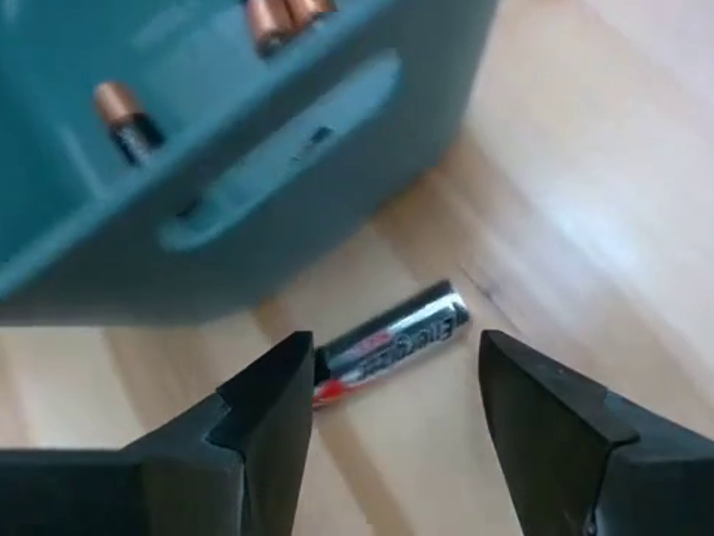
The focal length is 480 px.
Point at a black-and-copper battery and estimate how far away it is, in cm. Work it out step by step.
Position in the image: (136, 134)
Edge pixels: (110, 131), (140, 108)
Span in pixels = sqrt((140 - 110)^2 + (131 - 108)^2) = 38 px
Physical span: about 1.2 cm
Depth = focal length * physical span / span in pixels = 480 * 1.2 / 38 = 15.2 cm
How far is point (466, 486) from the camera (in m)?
0.114
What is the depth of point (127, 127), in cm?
15.6
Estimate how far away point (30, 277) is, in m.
0.065
